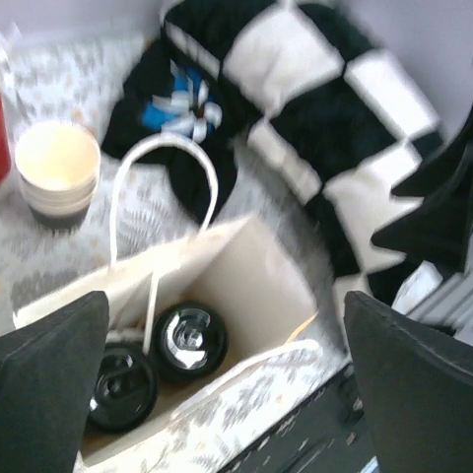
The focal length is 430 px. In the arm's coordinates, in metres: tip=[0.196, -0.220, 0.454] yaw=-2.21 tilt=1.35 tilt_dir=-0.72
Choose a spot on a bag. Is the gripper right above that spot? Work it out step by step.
Bag: at (225, 268)
Going straight down, the gripper lands at: (117, 393)
Gap right in the picture ≈ 0.094 m
Gap up in the picture ≈ 0.131 m
Picture right, in the arm's axes = (cos(yaw), sin(yaw)) = (cos(-2.21), sin(-2.21)) = (-0.597, -0.803)
Picture up, in the arm's axes = (-sin(yaw), cos(yaw)) = (0.803, -0.597)
Move = gap right * picture right + gap up * picture up = 0.094 * (-0.597, -0.803) + 0.131 * (0.803, -0.597) = (0.049, -0.154) m
Goal = tip + move = (0.196, -0.220) + (0.049, -0.154) = (0.245, -0.374) m
Length of the move = sqrt(0.049^2 + (-0.154)^2) = 0.162 m
Lined up (within 0.02 m)? 0.162 >= 0.02, so no
